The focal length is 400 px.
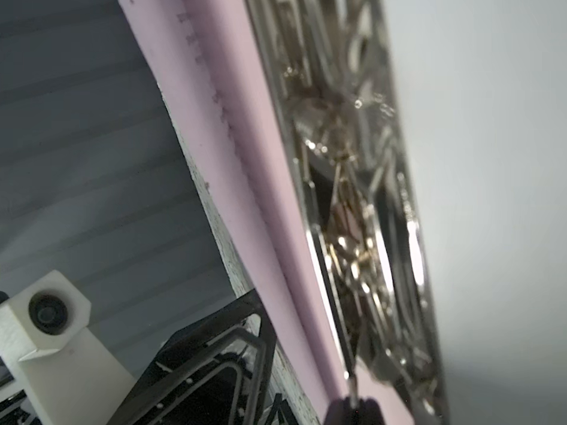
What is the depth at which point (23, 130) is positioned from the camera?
19.26 inches

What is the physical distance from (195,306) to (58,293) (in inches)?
17.23

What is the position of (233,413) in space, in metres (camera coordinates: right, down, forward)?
(-0.020, 0.084, 0.192)

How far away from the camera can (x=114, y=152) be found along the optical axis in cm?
52.9

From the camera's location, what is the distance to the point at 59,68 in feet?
1.56

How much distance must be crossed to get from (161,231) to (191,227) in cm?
3.8

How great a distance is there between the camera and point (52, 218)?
1.757 feet

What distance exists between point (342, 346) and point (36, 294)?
0.17m

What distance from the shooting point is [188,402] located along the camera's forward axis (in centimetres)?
20.0

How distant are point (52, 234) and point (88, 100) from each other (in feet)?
0.52

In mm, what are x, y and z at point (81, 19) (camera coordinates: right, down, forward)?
(-207, -193, 464)

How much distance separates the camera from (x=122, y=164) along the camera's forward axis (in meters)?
0.54

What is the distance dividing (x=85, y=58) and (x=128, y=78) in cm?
4.4

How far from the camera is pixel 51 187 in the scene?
0.52 meters

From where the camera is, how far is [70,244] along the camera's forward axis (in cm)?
55.5

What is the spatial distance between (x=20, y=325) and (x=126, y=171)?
357mm

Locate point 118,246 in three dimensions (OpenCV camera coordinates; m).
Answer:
(-0.206, 0.039, 0.577)

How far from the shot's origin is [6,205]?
0.51m
